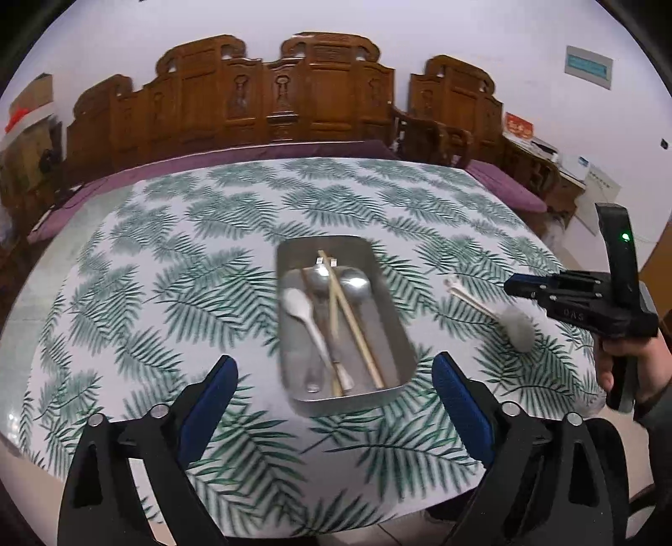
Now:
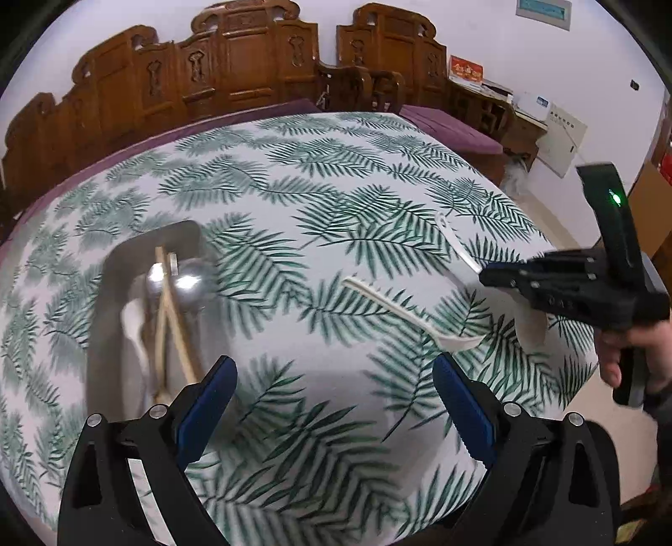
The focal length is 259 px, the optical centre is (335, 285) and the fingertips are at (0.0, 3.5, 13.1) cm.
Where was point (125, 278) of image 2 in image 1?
[281, 269]
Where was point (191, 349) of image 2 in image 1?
[364, 333]
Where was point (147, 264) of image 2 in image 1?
[300, 262]
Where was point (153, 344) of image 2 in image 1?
[326, 325]
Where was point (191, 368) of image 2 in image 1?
[367, 348]
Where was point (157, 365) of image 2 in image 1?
[331, 342]
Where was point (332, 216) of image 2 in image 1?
[441, 254]
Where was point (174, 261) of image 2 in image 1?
[334, 264]
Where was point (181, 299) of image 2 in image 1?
[352, 294]
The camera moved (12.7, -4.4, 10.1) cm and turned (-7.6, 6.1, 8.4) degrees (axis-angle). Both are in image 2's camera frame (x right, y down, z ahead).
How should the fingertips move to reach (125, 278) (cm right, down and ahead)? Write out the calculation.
Match in image 1: (281, 269)
Lens distortion: too large to triangulate
Estimated depth ≈ 22.2 cm
Right of the camera ≈ -23.9 cm
Down from the camera ≈ -0.9 cm
Offset = (right, down, depth) − fingertips = (-23.9, -0.9, 22.2) − (0.0, 3.5, 13.1) = (-23.9, -4.4, 9.1) cm
Between the fingers? no
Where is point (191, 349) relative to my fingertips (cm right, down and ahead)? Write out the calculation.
Match in image 1: (364, 333)
Lens distortion: too large to triangulate
Estimated depth ≈ 19.6 cm
Right of the camera ≈ -12.6 cm
Down from the camera ≈ 5.6 cm
Offset = (right, down, depth) − fingertips = (-12.6, 5.6, 19.6) − (0.0, 3.5, 13.1) = (-12.6, 2.1, 6.5) cm
Between the fingers? no
